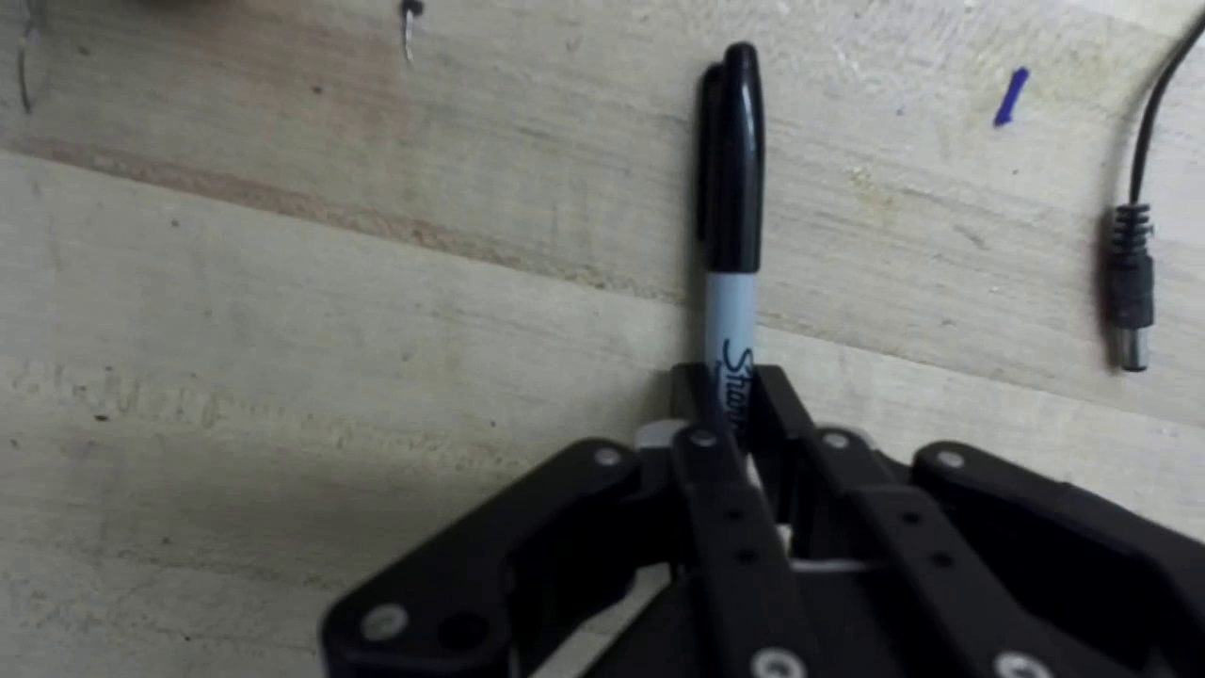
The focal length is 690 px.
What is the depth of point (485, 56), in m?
0.16
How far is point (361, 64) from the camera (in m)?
0.15
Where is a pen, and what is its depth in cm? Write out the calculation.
Pixel: (730, 116)
Endpoints: (700, 241), (759, 243)
Size in pixels = sqrt((759 - 700)**2 + (243 - 241)**2) = 59 px
Physical size ~ 1.4 cm
Depth = focal length * physical size / size in pixels = 690 * 1.4 / 59 = 16.4 cm
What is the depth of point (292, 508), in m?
0.17
